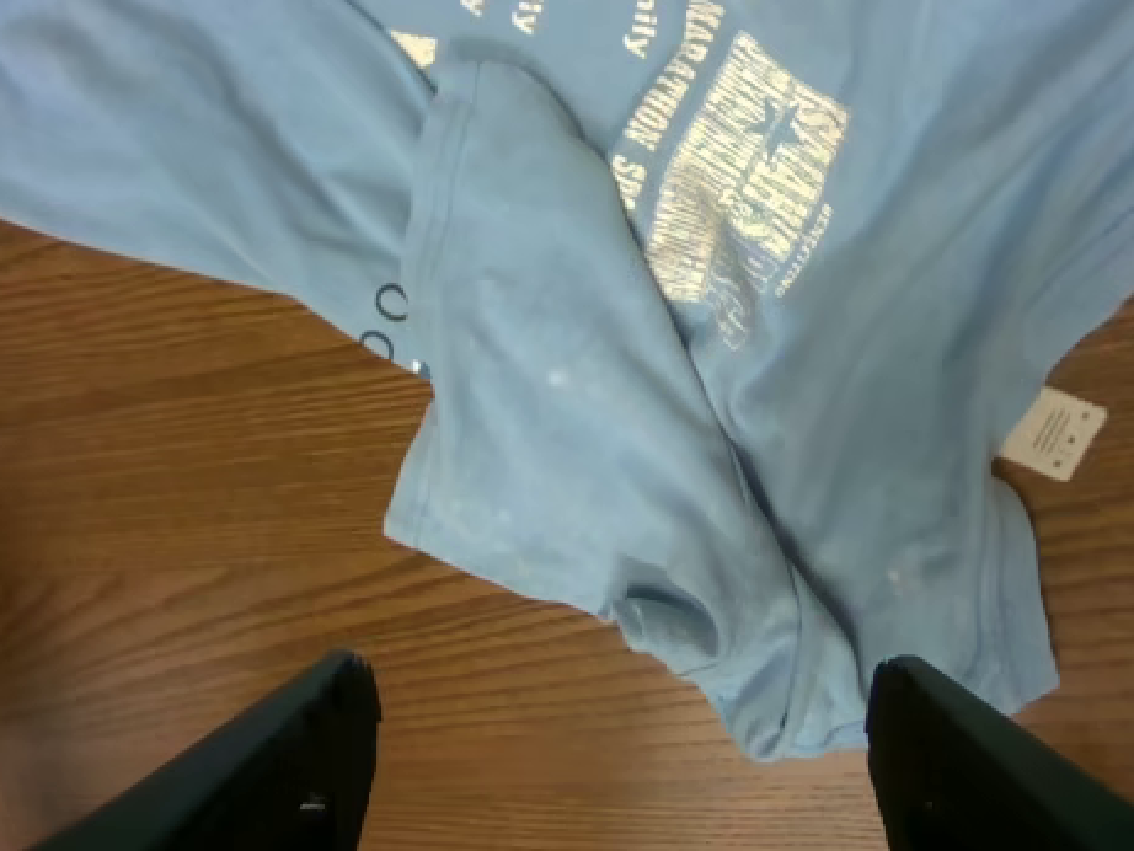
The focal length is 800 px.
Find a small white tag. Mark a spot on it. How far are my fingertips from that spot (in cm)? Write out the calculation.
Where the fingertips would meet: pixel (618, 697), depth ≈ 9.5 cm
Small white tag: pixel (1058, 429), depth ≈ 25.3 cm
Forward = object depth − fingertip depth = 25.3 − 9.5 = 15.8 cm
Right of the fingertips ≈ 14.0 cm
Down from the fingertips ≈ -2.7 cm
Total distance = √(forward² + right² + down²) = √(15.8² + 14.0² + (-2.7)²) = 21.3 cm
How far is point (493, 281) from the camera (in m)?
0.29
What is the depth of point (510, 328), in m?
0.29
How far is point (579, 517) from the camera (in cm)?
30.6
